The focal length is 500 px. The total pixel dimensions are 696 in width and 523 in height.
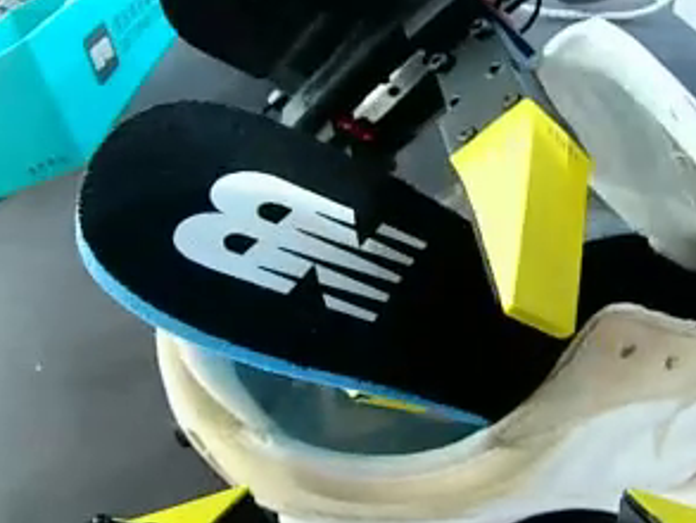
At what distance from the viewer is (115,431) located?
0.757 ft

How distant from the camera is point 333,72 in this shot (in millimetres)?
150

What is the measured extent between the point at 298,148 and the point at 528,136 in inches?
1.76

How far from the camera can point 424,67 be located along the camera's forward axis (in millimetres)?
137

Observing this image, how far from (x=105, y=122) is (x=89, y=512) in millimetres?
375

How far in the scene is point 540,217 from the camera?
0.09 meters

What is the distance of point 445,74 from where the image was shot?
123mm

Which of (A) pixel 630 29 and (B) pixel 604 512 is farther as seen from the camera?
(A) pixel 630 29

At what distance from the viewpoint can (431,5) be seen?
124 millimetres

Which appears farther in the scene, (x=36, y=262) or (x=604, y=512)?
(x=36, y=262)

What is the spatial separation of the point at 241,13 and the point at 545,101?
0.10 m

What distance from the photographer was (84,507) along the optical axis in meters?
0.20

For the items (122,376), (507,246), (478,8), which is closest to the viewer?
(507,246)

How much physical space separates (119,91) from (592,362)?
1.717 feet

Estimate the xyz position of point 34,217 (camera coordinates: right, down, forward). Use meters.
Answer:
(-0.285, -0.045, 0.389)

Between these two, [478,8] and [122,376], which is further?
[122,376]

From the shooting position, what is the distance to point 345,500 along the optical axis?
12.0cm

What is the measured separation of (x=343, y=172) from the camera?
0.10 metres

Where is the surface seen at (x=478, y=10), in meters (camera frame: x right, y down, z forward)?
(0.032, -0.067, 0.118)

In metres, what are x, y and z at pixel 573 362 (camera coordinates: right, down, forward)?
(0.050, 0.022, 0.102)

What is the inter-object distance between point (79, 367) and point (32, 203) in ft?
0.77

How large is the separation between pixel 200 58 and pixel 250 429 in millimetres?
523

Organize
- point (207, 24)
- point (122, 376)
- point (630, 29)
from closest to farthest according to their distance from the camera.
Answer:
point (207, 24)
point (122, 376)
point (630, 29)
